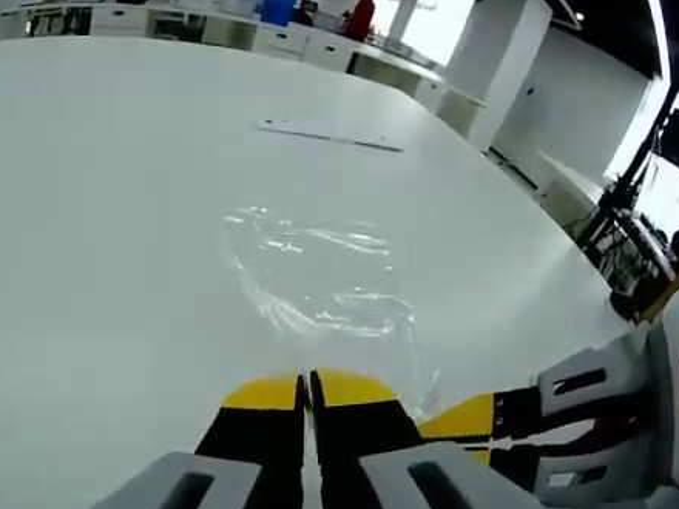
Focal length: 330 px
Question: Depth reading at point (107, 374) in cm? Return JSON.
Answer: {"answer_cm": 14.7}

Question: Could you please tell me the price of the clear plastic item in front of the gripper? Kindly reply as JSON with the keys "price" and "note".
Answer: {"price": null, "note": "I'm sorry, but the price can't be told from the photo."}

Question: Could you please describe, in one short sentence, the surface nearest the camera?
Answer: It is a smooth, white tabletop.

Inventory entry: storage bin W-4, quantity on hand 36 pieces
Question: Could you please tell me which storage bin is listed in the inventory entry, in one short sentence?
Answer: The storage bin listed is W-4.

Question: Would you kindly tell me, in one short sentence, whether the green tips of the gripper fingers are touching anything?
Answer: The gripper's fingertips are actually yellow rather than green, and I can't be certain whether they are touching anything.

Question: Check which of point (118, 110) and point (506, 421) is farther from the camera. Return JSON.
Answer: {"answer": "point (118, 110)"}

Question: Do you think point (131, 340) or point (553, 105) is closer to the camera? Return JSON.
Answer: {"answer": "point (131, 340)"}

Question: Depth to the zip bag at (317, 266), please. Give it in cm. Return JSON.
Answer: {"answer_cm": 28.8}

